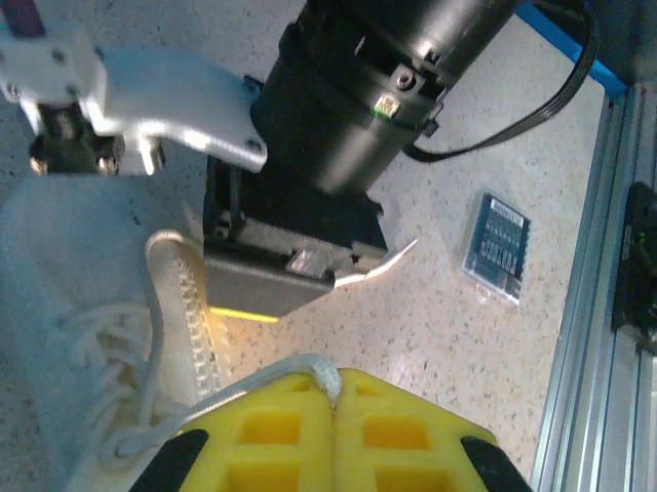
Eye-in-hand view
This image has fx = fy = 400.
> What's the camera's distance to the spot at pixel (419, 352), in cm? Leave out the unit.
26.5
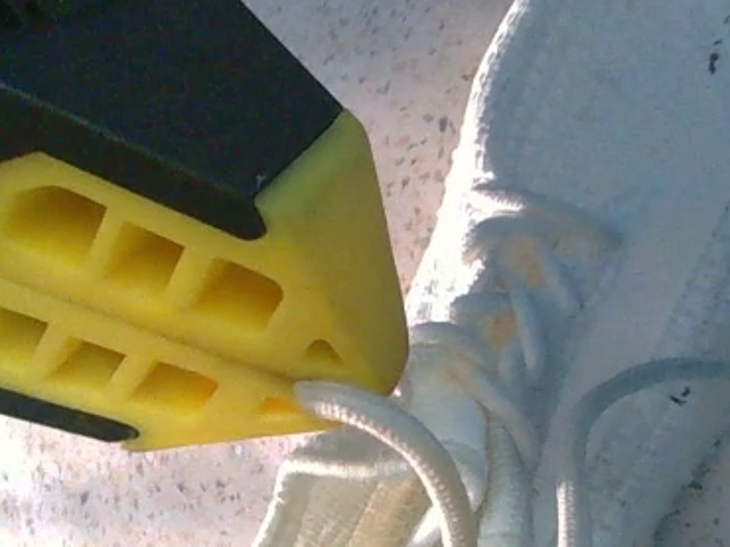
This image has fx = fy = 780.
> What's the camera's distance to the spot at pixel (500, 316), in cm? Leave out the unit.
16.7
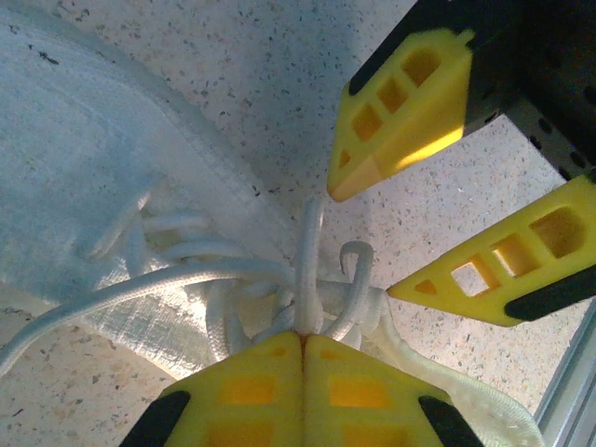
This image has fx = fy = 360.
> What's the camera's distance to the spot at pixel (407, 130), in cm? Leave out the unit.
11.8
